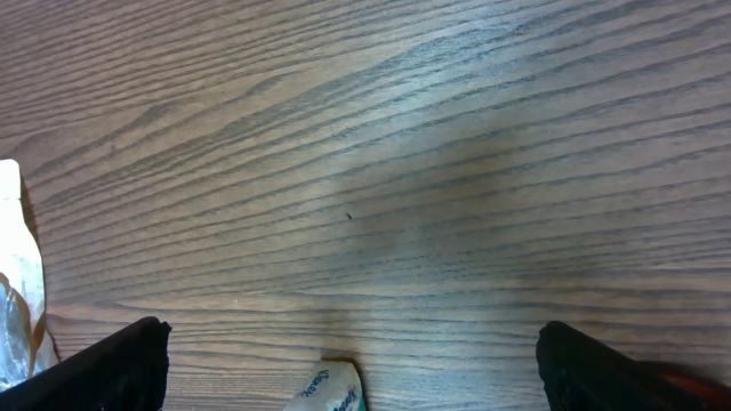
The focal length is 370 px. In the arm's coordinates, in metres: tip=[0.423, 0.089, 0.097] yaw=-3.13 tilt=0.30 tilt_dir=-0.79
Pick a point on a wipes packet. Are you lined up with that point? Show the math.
Wipes packet: at (331, 393)
Going straight down, the gripper lands at: (405, 230)
Offset right in the picture ≈ -0.033 m
Offset up in the picture ≈ -0.083 m
Picture right, in the arm's axes = (cos(yaw), sin(yaw)) = (cos(-3.13), sin(-3.13)) = (-1.000, -0.012)
Picture up, in the arm's axes = (-sin(yaw), cos(yaw)) = (0.012, -1.000)
Move = offset right * picture right + offset up * picture up = -0.033 * (-1.000, -0.012) + (-0.083) * (0.012, -1.000) = (0.032, 0.083) m
New position = tip + move = (0.423, 0.089) + (0.032, 0.083) = (0.455, 0.172) m
Distance to move = sqrt(0.032^2 + 0.083^2) = 0.089 m
Lined up (within 0.02 m)? 0.089 >= 0.02, so no
